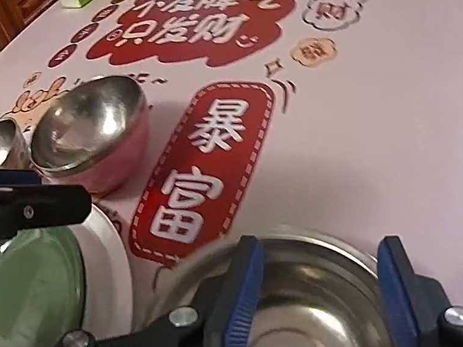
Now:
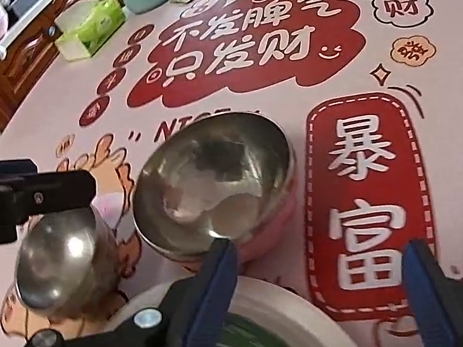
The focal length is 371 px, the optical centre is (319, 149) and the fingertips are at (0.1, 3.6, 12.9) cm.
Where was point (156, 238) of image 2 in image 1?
[37, 156]
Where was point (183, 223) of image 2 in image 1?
[64, 151]
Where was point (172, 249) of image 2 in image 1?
[41, 165]
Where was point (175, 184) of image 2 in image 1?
[68, 122]
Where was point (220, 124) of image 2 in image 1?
[104, 85]
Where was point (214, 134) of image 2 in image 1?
[98, 92]
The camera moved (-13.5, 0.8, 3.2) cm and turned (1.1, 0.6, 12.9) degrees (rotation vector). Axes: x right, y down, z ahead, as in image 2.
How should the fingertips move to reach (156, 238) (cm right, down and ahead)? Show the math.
Match in image 1: (37, 156)
Lens distortion: too large to triangulate
Estimated depth ≈ 21.9 cm
Right of the camera ≈ -10.6 cm
Down from the camera ≈ 5.8 cm
From the fingertips = (right, down, depth) - fingertips = (-10.6, 5.8, 21.9) - (0.1, 3.6, 12.9) = (-10.7, 2.2, 9.0) cm
Is that point where the fingertips would close? no
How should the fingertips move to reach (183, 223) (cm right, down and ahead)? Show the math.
Match in image 1: (64, 151)
Lens distortion: too large to triangulate
Estimated depth ≈ 24.2 cm
Right of the camera ≈ -9.4 cm
Down from the camera ≈ 5.1 cm
From the fingertips = (right, down, depth) - fingertips = (-9.4, 5.1, 24.2) - (0.1, 3.6, 12.9) = (-9.5, 1.5, 11.3) cm
Is that point where the fingertips would close? no
